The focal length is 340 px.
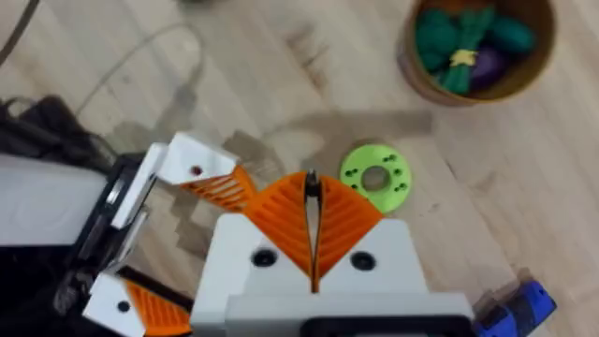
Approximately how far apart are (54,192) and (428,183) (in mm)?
389

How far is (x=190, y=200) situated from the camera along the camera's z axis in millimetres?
465

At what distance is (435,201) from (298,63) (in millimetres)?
250

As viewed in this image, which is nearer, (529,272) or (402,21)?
(402,21)

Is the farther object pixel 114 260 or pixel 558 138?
pixel 558 138

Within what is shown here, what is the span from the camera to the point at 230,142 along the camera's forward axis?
44.9cm

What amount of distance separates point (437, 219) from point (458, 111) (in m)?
0.14

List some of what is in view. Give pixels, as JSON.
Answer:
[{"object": "thin dark screw", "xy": [312, 184]}]

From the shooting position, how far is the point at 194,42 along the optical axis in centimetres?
43.3

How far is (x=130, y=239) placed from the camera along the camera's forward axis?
1.000 feet

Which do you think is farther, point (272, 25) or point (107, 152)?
point (107, 152)

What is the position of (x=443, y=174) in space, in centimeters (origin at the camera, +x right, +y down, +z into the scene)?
(17.6, 1.7, 43.7)

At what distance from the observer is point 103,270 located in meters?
0.29

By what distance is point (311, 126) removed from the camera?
0.44 meters

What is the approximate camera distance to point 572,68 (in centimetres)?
40.8

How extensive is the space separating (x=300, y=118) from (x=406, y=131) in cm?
13.5

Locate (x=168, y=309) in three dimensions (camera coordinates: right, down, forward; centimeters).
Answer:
(-11.9, 12.9, 29.7)

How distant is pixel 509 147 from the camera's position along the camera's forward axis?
0.43 meters
